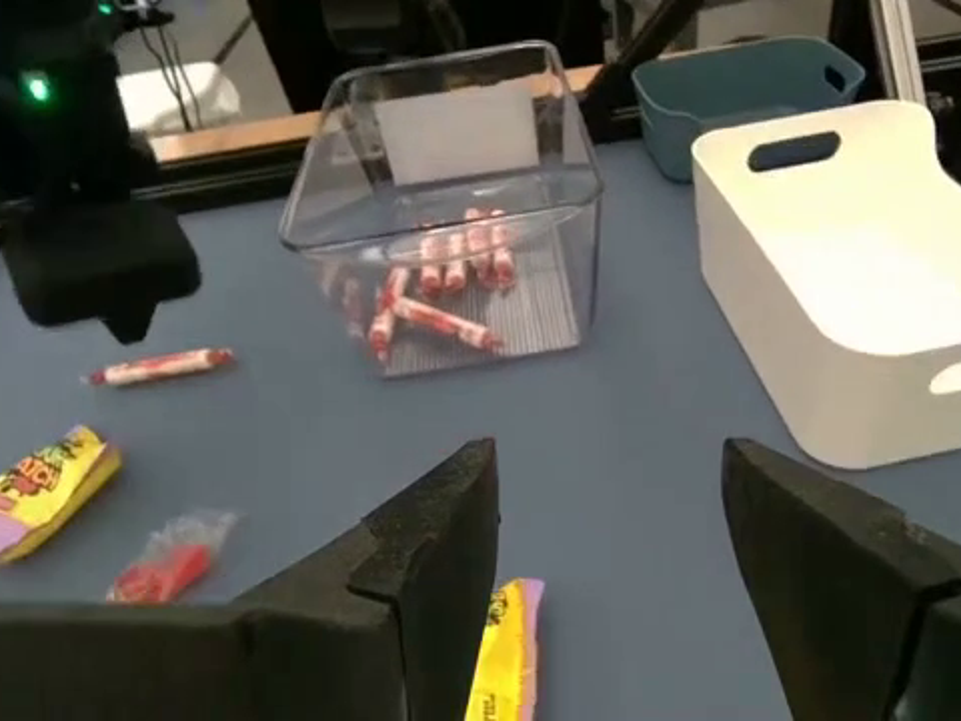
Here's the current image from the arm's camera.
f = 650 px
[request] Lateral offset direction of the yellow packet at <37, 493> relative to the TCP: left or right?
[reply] Left.
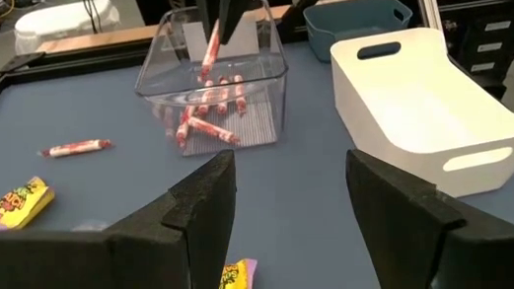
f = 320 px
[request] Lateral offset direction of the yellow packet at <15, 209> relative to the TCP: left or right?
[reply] Left.
